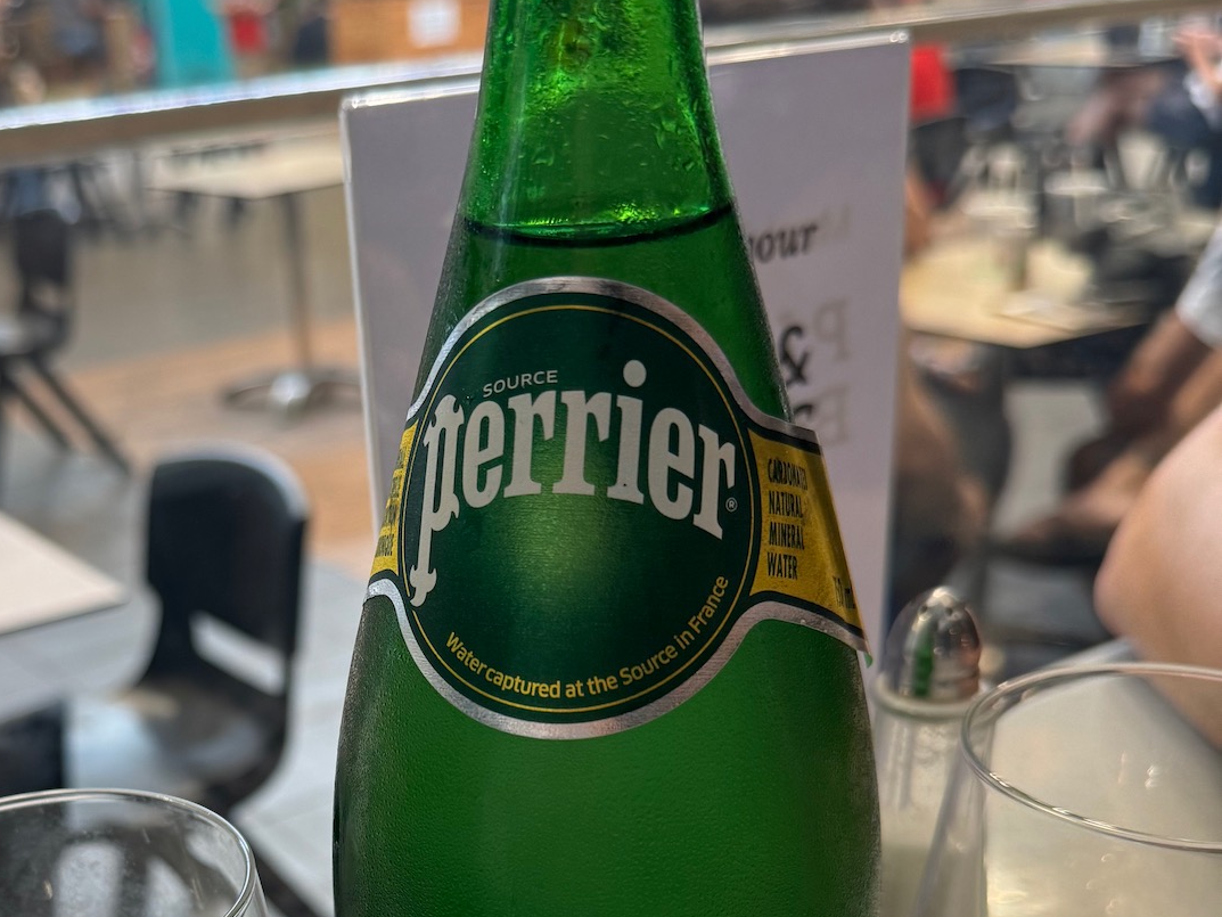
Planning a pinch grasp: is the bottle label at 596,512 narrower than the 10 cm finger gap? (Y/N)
Y

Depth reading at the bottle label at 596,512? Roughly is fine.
32 cm

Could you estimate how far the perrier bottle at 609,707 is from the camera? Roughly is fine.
33 cm

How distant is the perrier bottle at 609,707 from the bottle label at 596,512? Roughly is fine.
3 cm

